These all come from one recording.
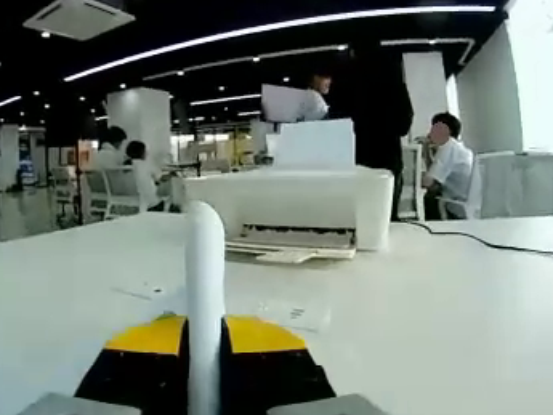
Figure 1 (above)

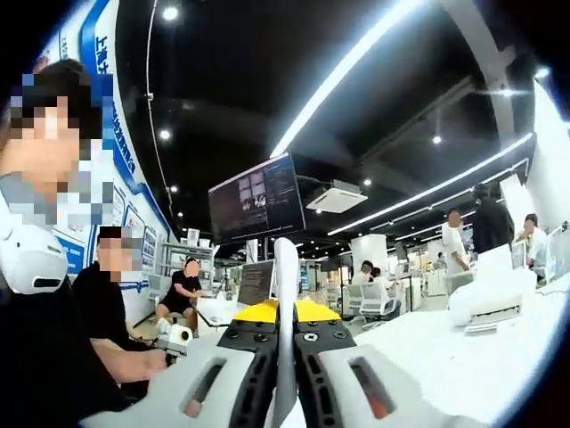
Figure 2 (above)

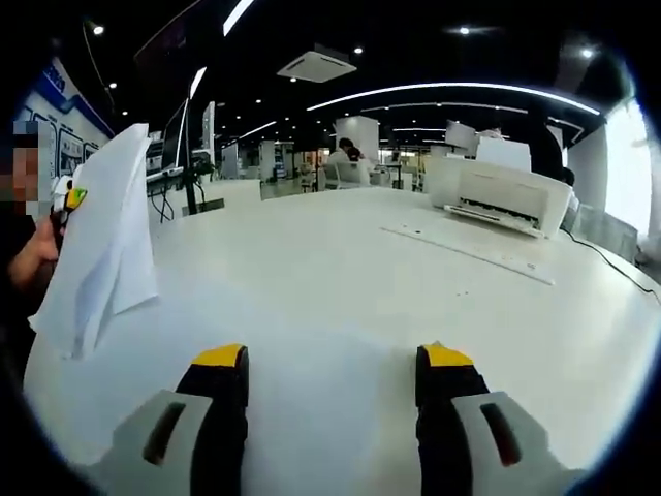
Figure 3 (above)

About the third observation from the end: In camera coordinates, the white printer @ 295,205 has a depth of 0.68 meters.
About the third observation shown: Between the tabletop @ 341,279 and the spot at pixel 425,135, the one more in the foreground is the tabletop @ 341,279.
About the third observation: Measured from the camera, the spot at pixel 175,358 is 0.10 meters away.
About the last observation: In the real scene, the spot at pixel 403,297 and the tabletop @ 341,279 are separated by 0.06 meters, point to point.
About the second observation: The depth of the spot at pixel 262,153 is 2.88 meters.
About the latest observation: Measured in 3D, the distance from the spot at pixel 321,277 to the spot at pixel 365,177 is 2.92 meters.
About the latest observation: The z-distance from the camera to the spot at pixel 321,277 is 0.22 meters.
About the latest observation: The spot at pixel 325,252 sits 0.28 meters from the camera.
